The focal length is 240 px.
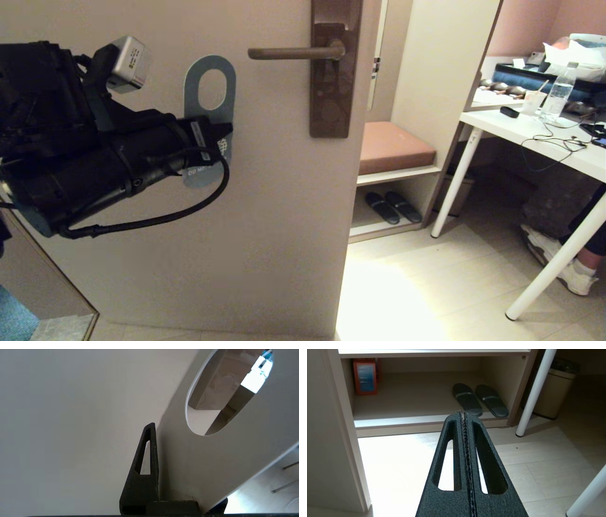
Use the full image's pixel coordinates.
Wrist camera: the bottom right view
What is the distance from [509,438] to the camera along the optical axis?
3.986 ft

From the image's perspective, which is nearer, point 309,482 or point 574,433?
point 309,482

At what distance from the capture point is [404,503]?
883 millimetres

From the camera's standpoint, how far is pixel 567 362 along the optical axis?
49.64 inches

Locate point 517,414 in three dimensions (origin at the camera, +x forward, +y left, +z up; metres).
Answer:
(1.313, -0.331, 0.098)

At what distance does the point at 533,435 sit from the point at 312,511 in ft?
3.432

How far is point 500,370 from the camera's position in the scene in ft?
4.195

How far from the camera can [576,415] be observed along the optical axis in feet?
4.643

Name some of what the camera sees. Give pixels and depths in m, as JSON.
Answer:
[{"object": "orange box", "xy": [365, 376], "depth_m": 1.146}]

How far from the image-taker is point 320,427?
1.837 feet

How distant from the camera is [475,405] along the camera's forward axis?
1.258 meters

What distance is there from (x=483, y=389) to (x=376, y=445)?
667mm

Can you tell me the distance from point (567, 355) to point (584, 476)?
0.998 m

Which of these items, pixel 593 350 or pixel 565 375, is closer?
pixel 565 375

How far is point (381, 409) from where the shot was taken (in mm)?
1179

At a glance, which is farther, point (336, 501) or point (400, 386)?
point (400, 386)

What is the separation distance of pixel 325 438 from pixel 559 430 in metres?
1.143

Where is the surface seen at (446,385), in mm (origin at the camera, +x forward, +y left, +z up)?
(1377, 61, 276)
